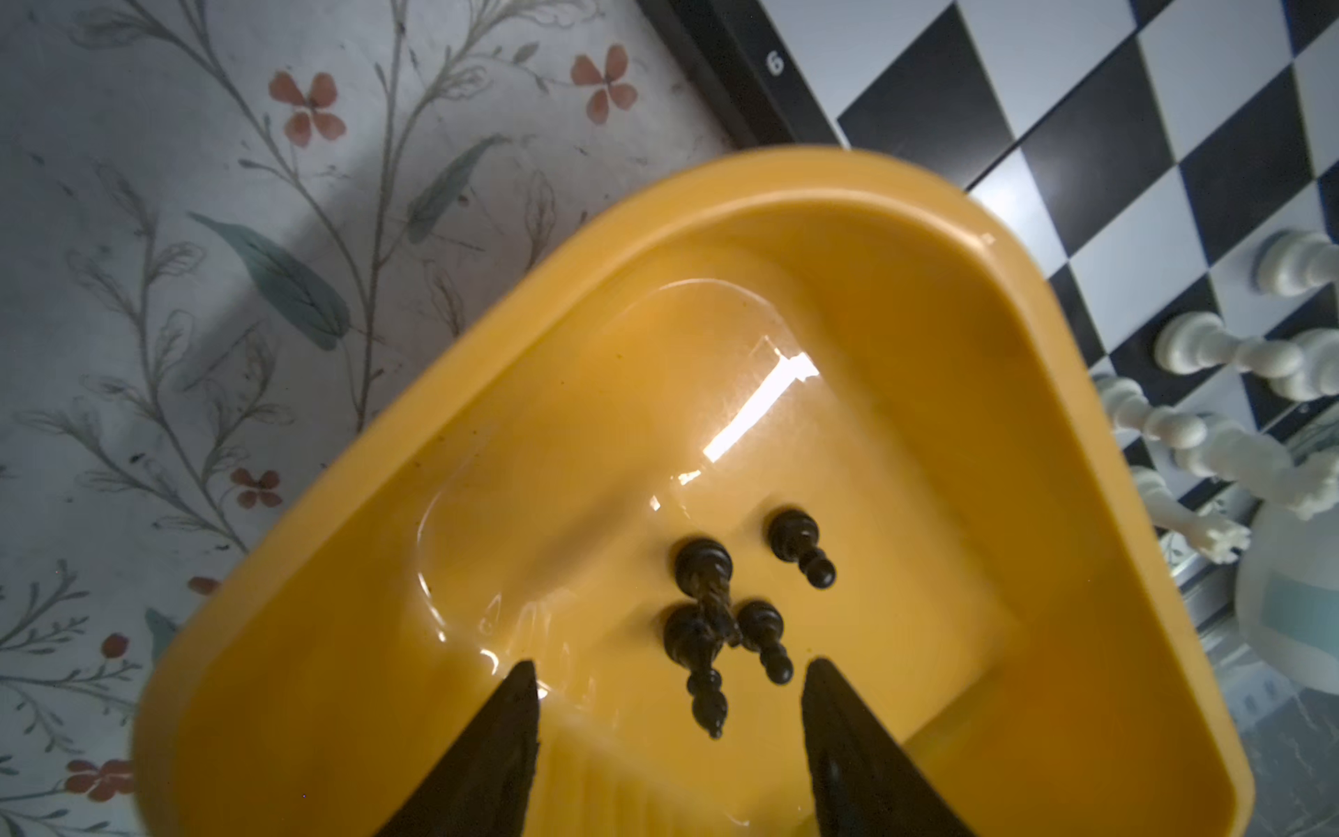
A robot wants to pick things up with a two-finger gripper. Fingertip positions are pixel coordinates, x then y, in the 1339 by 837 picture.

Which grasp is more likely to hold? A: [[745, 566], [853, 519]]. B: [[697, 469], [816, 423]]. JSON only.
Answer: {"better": "A", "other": "misses"}

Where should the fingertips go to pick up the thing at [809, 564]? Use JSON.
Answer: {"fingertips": [[729, 495], [856, 580]]}

